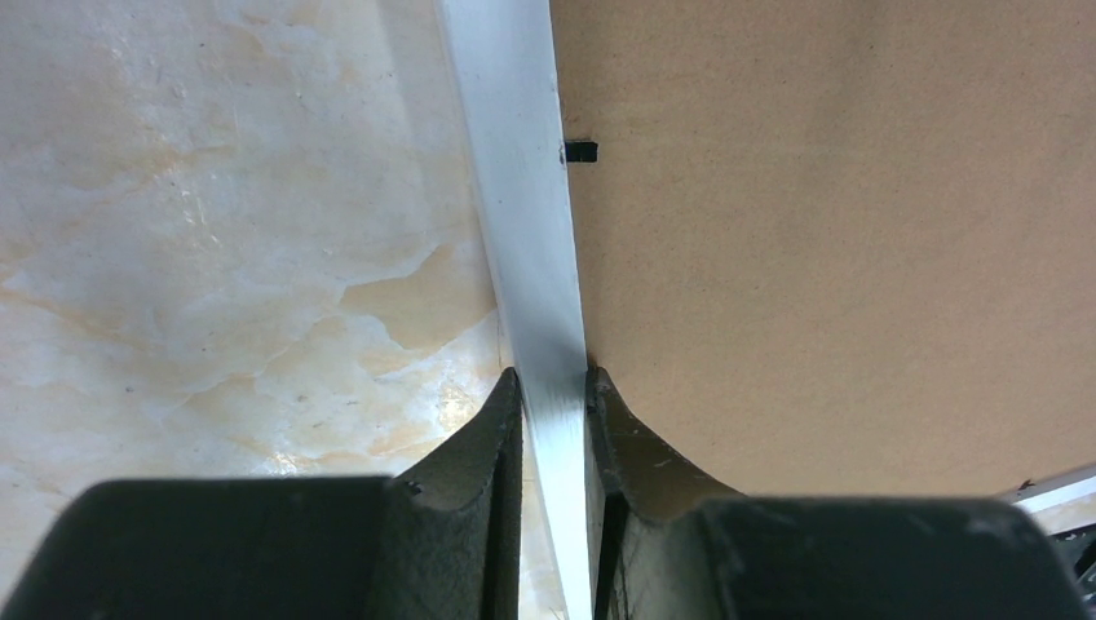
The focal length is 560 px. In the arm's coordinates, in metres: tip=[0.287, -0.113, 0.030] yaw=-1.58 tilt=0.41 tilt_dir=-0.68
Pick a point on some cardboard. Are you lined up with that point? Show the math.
Cardboard: pixel (835, 193)
Where the gripper would land: (555, 378)
Offset right in the image ≈ 0.072 m
Offset up in the image ≈ 0.048 m
Image right, in the arm's axes = (cos(yaw), sin(yaw)) = (cos(-1.58), sin(-1.58)) = (-0.009, -1.000)
Image up, in the arm's axes = (-sin(yaw), cos(yaw)) = (1.000, -0.009)
Move = offset right × image right + offset up × image up = 0.072 × (-0.009, -1.000) + 0.048 × (1.000, -0.009) = (0.047, -0.072) m
Goal = tip + move = (0.287, -0.113) + (0.047, -0.072) = (0.334, -0.185) m
Distance to move = √(0.047² + (-0.072)²) = 0.086 m
Lined up (within 0.02 m)? 0.086 ≥ 0.02, so no
